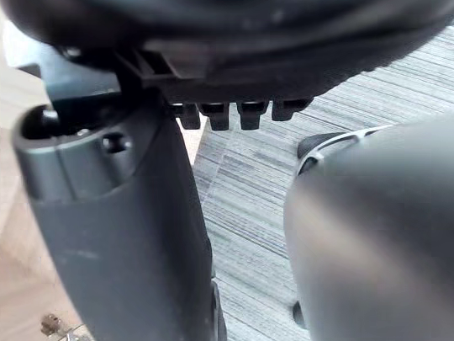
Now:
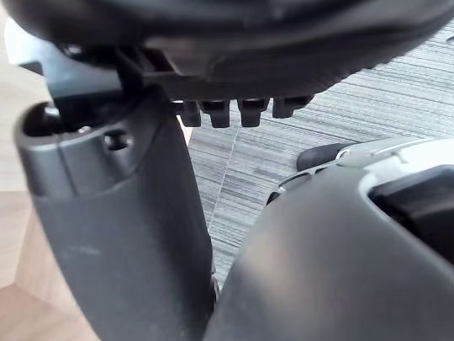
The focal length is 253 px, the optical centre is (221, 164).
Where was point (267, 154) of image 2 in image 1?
[269, 138]
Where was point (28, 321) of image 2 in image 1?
[6, 280]
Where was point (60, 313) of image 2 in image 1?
[41, 278]
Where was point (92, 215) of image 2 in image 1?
moved
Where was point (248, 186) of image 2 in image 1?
[246, 169]
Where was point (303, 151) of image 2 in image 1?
[304, 139]
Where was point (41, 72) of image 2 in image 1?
on the gripper
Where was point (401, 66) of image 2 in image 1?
[416, 62]
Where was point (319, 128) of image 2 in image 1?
[325, 116]
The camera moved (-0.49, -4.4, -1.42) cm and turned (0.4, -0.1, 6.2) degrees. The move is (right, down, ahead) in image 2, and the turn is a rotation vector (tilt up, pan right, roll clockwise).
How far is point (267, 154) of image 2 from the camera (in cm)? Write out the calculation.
In image 1: (269, 138)
Lens distortion: small
Without the rotation = (269, 138) rotated by (-0.4, 0.1, -6.2) degrees = (266, 135)
Parallax in y = 135 - 154 = -19 px
Pixels from centre = 135 - 164 = -29 px
Depth = (focal length * move down - pixels from centre * move ahead) / parallax = (253 * (-4.4) - (-29) * (-1.42)) / (-19) = (-1113.2 - 41.18) / (-19) = -1154.38 / (-19) = 60.8 cm
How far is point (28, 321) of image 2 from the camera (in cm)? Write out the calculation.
In image 1: (6, 280)
Lens distortion: small
Without the rotation = (6, 280) rotated by (-0.4, 0.1, -6.2) degrees = (20, 305)
Parallax in y = 305 - 321 = -16 px
Pixels from centre = 305 - 164 = 141 px
Depth = (focal length * move down - pixels from centre * move ahead) / parallax = (253 * (-4.4) - 141 * (-1.42)) / (-16) = (-1113.2 - (-200.22)) / (-16) = -912.98 / (-16) = 57.1 cm
